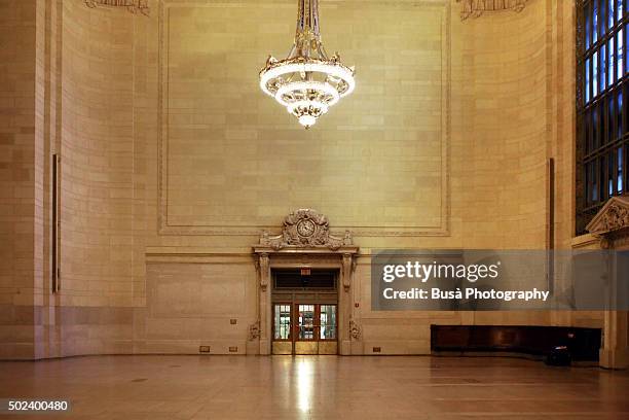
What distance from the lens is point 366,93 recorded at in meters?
23.3

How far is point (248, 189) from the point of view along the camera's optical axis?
22969 millimetres

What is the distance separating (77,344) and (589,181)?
1432cm

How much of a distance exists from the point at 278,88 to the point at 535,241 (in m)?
8.70

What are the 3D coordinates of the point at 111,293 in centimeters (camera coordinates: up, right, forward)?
(-241, -584, 2233)

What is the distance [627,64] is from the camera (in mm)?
17453

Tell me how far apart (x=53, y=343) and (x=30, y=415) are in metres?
10.8

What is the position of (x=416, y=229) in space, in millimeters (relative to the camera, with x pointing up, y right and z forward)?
(-564, 3035, 23031)

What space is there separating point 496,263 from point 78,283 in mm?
11934

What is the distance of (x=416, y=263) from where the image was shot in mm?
22953

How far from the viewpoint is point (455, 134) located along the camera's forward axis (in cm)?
2319

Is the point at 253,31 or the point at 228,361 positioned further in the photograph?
the point at 253,31

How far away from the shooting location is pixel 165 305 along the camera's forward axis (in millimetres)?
22547

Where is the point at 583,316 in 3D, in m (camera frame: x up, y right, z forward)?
(-2.67, 6.74, 19.47)

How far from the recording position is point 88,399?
11953mm

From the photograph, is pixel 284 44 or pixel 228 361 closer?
pixel 228 361

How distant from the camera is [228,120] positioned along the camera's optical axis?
23.1 meters

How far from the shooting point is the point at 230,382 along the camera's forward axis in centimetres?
1455

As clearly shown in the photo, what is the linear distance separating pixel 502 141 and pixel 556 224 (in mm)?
3385

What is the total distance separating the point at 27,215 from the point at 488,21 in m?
14.2
